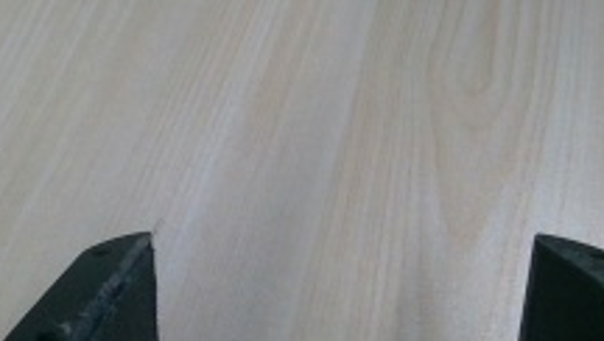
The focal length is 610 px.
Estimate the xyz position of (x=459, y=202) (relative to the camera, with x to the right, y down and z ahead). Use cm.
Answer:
(4.3, 0.9, 16.6)

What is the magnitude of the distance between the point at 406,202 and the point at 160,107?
0.080 metres

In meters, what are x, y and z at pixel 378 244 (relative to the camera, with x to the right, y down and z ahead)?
(0.020, 0.020, 0.158)

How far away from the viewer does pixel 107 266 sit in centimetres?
8.5

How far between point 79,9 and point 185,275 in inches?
4.41

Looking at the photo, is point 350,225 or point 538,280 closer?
point 538,280

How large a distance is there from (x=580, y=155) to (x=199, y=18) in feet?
0.419

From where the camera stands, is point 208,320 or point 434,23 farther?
point 434,23

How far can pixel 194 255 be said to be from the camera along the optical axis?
15.7cm

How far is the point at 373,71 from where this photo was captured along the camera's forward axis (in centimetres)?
19.5

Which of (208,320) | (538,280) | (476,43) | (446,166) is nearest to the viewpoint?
(538,280)

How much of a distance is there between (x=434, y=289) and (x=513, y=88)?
0.242 feet

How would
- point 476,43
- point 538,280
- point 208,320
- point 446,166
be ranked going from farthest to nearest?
point 476,43 → point 446,166 → point 208,320 → point 538,280

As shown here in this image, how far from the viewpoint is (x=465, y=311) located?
0.482 feet

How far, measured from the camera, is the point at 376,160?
174 millimetres

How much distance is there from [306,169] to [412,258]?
40 millimetres

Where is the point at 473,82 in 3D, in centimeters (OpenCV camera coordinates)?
(5.3, -2.6, 19.1)

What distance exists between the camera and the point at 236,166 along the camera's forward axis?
6.84 inches

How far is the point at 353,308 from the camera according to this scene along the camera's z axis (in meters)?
0.148

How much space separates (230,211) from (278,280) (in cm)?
2.5

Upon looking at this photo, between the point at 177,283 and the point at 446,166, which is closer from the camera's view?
the point at 177,283

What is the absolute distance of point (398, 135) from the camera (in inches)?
7.07

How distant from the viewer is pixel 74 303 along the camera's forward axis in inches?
2.95
